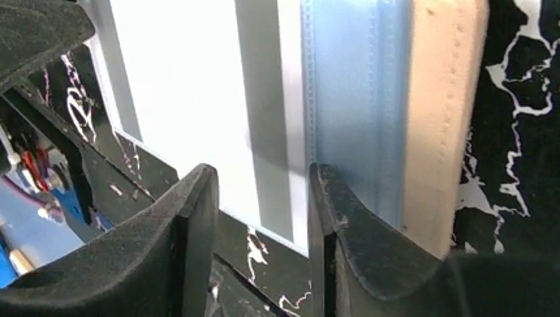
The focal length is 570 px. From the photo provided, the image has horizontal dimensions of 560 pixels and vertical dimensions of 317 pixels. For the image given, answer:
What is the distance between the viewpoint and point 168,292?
0.10 m

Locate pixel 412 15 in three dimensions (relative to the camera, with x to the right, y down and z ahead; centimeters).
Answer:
(2.6, -2.8, 10.8)

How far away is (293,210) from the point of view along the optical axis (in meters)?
0.17

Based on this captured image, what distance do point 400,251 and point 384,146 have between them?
0.05 m

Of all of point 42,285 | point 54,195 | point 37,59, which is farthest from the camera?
point 54,195

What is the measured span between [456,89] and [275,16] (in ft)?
0.16

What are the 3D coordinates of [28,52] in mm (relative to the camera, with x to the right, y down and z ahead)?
(-81, -34, 180)

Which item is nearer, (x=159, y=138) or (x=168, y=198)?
(x=168, y=198)

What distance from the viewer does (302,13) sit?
0.13 m

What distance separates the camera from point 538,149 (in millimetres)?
110

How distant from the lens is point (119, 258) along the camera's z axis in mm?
84

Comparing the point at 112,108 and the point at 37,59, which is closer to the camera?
the point at 37,59

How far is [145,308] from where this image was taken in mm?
82

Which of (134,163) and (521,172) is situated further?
(134,163)

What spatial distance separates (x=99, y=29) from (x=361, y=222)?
14.1 centimetres

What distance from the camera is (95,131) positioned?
0.29 m

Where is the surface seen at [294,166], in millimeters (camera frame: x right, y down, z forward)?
(4, 2, 159)

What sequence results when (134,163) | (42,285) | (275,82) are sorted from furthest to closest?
1. (134,163)
2. (275,82)
3. (42,285)

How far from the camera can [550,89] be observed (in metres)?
0.10

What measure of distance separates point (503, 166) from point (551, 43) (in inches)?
1.20

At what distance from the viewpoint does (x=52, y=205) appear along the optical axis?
44.7cm

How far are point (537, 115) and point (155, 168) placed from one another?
0.18 m

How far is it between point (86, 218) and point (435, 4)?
0.33 metres
